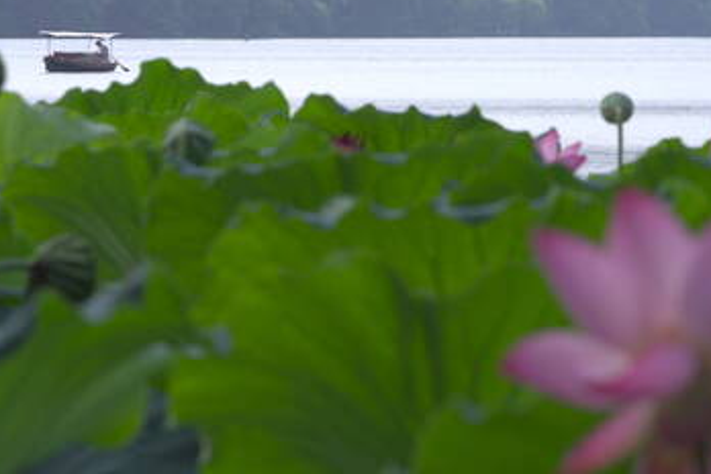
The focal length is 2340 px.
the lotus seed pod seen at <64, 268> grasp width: 8 centimetres
